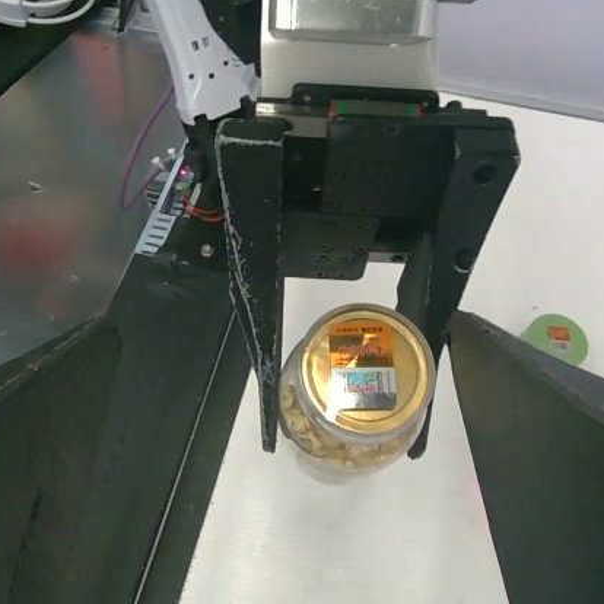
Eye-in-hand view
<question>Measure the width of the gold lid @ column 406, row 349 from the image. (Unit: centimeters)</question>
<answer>3.7 cm</answer>
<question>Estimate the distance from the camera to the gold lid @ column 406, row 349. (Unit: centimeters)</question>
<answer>16.3 cm</answer>
